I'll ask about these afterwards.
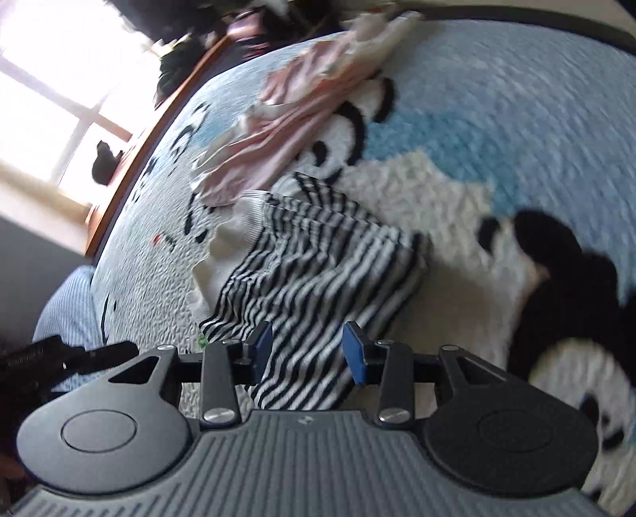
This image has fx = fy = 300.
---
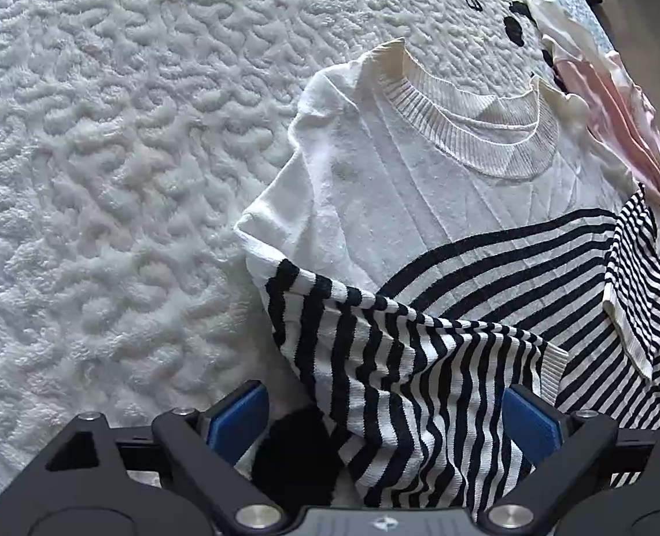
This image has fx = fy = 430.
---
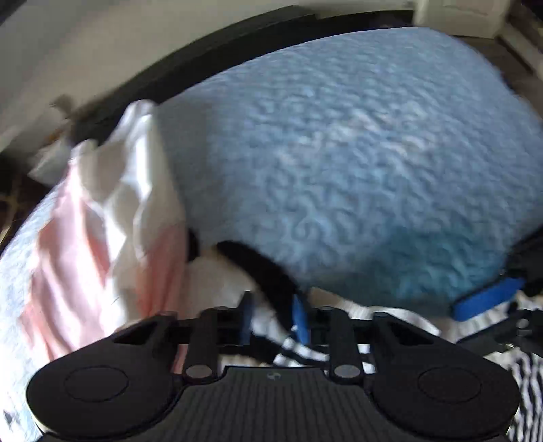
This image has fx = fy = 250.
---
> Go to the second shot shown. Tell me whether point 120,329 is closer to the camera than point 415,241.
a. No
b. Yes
b
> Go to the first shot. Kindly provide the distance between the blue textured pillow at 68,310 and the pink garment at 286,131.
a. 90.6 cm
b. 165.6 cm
a
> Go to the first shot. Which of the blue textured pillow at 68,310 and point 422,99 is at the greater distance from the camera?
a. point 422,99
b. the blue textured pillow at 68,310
b
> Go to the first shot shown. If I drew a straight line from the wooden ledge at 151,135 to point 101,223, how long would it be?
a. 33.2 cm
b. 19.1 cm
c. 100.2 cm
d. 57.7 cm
d
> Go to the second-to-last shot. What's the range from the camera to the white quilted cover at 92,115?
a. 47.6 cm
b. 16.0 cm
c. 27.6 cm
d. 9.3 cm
b
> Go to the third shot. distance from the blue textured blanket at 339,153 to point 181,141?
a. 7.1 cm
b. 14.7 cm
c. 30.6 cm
b
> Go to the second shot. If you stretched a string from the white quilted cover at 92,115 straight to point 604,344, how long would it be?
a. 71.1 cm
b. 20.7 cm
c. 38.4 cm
c
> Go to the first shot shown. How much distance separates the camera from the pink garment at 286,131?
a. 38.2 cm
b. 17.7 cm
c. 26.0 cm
a
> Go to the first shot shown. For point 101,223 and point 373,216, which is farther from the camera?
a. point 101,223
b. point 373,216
a
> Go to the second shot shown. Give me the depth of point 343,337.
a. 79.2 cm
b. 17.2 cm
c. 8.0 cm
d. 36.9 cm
b
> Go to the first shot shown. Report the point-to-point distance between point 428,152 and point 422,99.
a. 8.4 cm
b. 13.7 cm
a
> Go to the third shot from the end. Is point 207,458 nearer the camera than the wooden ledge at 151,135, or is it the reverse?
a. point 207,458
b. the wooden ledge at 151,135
a
